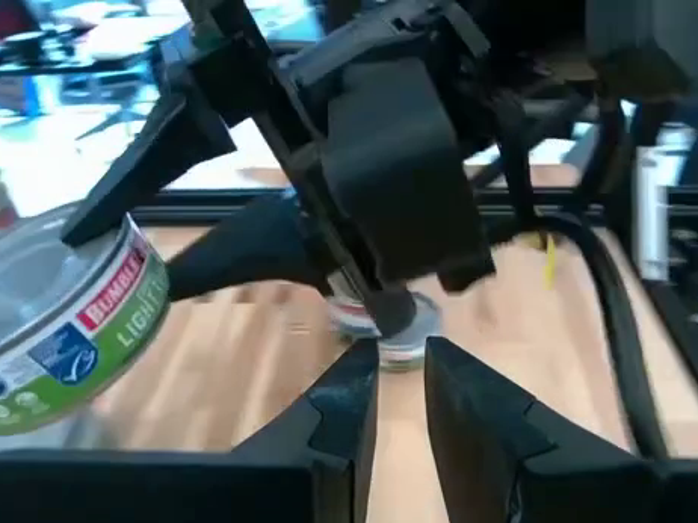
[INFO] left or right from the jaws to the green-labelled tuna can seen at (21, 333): Left.
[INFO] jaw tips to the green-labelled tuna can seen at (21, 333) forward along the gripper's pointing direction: 1.2 in.
